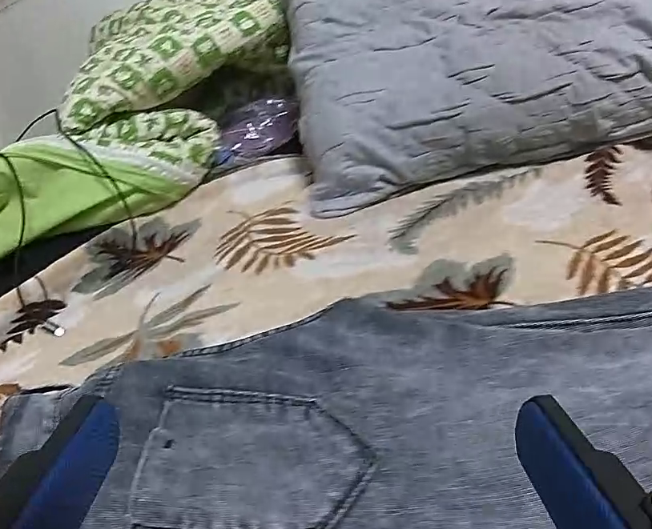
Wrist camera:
[request] Range to the surface at 70,524? Answer in inches.
[reply] 3.0 in
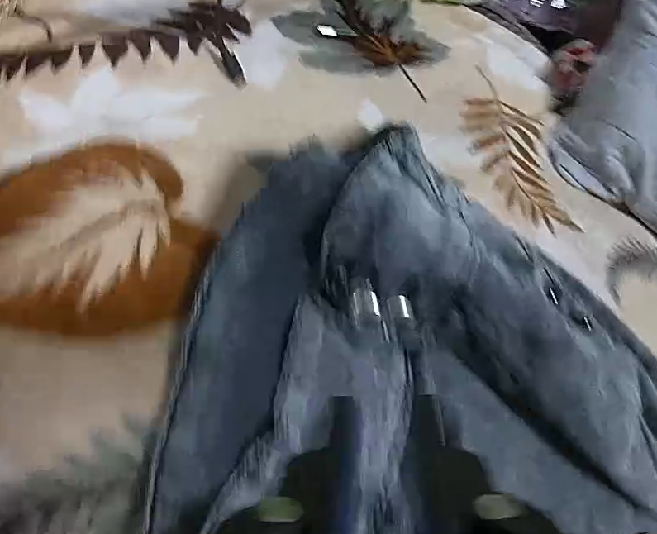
[request] Range to the surface at 607,254? Answer in inches.
[reply] 17.9 in
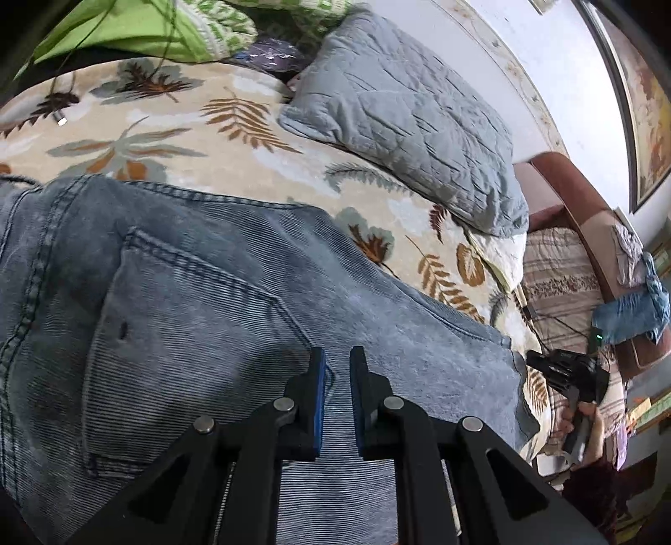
[request] Range to the surface at 214,391? Answer in inches.
[reply] 4.0 in
